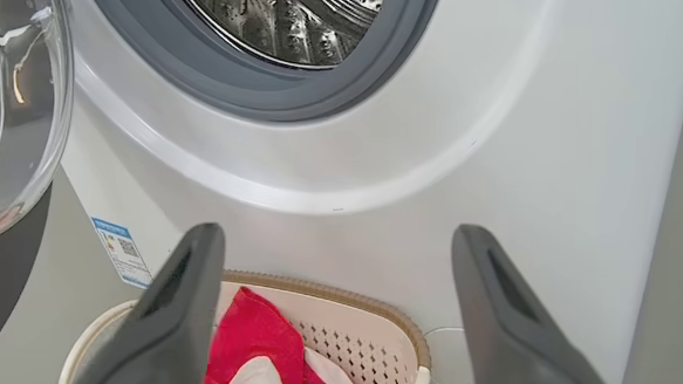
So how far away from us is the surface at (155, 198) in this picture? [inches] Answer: The depth is 22.7 in.
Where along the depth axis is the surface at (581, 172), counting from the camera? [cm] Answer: I'd say 34.3 cm.
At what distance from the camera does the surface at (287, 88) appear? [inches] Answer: Somewhere near 18.3 in.
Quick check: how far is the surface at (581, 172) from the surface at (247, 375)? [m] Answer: About 0.287 m apart.
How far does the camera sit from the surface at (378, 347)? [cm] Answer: It's 51.1 cm away.
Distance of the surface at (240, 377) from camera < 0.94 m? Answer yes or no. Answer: Yes
